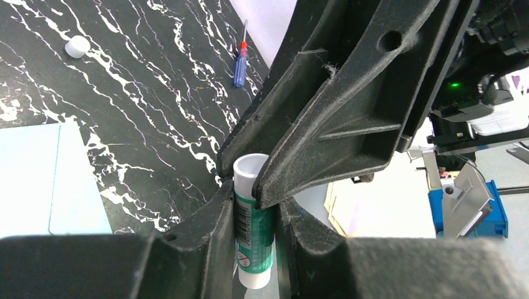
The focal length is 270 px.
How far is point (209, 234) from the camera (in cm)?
7.7
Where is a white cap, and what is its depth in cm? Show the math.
Location: (78, 46)
Edges: (69, 54), (85, 38)
Size in the image = sqrt((85 - 69)**2 + (54 - 38)**2) = 23 px
Physical size ~ 2.8 cm
Depth = focal length * physical size / size in the image = 270 * 2.8 / 23 = 32.9 cm
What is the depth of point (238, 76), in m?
0.598
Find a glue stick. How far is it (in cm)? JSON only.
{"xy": [254, 220], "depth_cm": 11.7}
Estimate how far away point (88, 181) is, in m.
0.315
